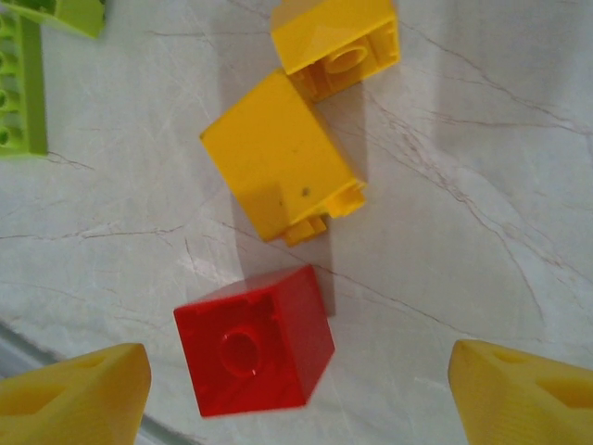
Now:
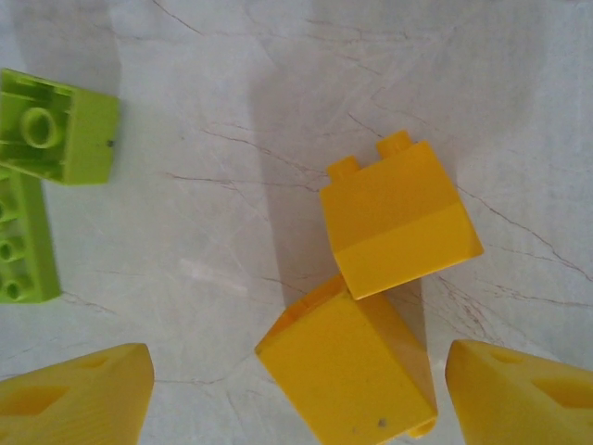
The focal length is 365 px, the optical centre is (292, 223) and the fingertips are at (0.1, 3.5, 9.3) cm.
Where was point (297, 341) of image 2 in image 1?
[235, 121]
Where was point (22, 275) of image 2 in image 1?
[14, 127]
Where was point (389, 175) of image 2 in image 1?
out of view
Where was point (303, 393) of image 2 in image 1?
[238, 171]
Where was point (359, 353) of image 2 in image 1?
[289, 125]
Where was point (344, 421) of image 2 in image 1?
[272, 194]
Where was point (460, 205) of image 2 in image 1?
out of view
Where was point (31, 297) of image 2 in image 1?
[20, 148]
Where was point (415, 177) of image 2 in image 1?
out of view
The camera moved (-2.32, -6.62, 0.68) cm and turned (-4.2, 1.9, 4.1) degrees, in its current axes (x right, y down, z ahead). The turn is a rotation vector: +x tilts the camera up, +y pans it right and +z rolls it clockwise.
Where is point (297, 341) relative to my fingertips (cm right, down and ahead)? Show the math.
In image 1: (235, 121)
Lens distortion: small
Without the rotation = (235, 121) rotated by (4.2, -1.9, -4.1) degrees = (213, 96)
Parallax in y = 96 − 341 = -245 px
Pixels from centre = 96 − 223 = -127 px
Depth = (focal length × move down − pixels from centre × move ahead) / parallax = (365 × (-6.62) − (-127) × 0.68) / (-245) = (-2416.3 − (-86.36)) / (-245) = -2329.94 / (-245) = 9.5 cm
Right of the camera = (x − centre x) × depth / focal length = (297 − 292) × 9.5 / 365 = 0.1 cm
Down from the camera = (y − centre y) × depth / focal length = (341 − 223) × 9.5 / 365 = 3.1 cm
From the fingertips = (right, down, depth) − fingertips = (0.1, 3.1, 9.5) − (0.1, 3.5, 9.3) = (0.0, -0.4, 0.2) cm
Would closing now pinch that exact spot? yes
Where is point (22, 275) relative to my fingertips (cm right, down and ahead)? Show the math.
In image 1: (14, 127)
Lens distortion: small
Without the rotation = (14, 127) rotated by (4.2, -1.9, -4.1) degrees = (-19, 117)
Parallax in y = 117 − 275 = -158 px
Pixels from centre = 117 − 223 = -106 px
Depth = (focal length × move down − pixels from centre × move ahead) / parallax = (365 × (-6.62) − (-106) × 0.68) / (-158) = (-2416.3 − (-72.08)) / (-158) = -2344.22 / (-158) = 14.8 cm
Right of the camera = (x − centre x) × depth / focal length = (22 − 292) × 14.8 / 365 = -10.9 cm
Down from the camera = (y − centre y) × depth / focal length = (275 − 223) × 14.8 / 365 = 2.1 cm
From the fingertips = (right, down, depth) − fingertips = (-10.9, 2.1, 14.8) − (0.1, 3.5, 9.3) = (-11.0, -1.4, 5.5) cm
Would closing now pinch that exact spot? no
